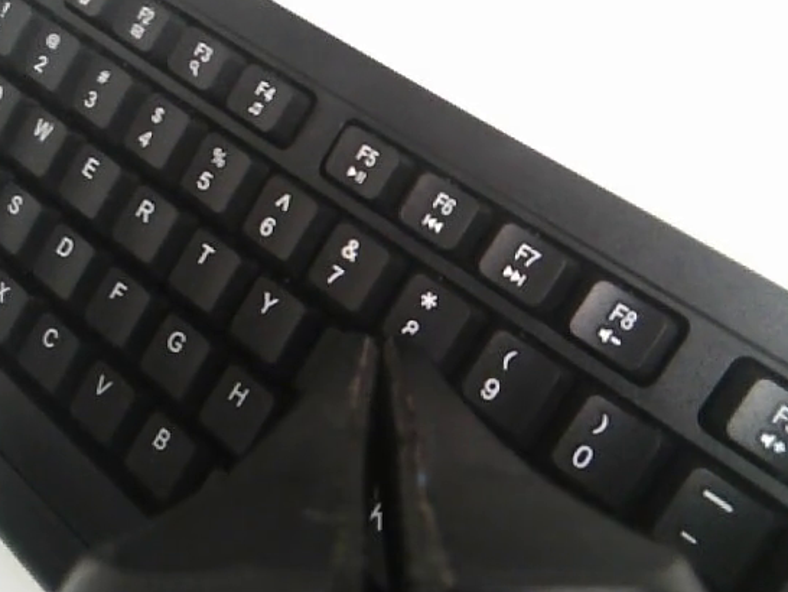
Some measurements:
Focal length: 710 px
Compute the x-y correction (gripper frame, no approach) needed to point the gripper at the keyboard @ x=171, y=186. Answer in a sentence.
To center the keyboard @ x=171, y=186 on the tool axis, the gripper moves 4.7 centimeters left and 2.4 centimeters up.
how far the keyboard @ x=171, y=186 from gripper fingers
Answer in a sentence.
Measured from the fingertips, the keyboard @ x=171, y=186 is 7.7 centimeters away.
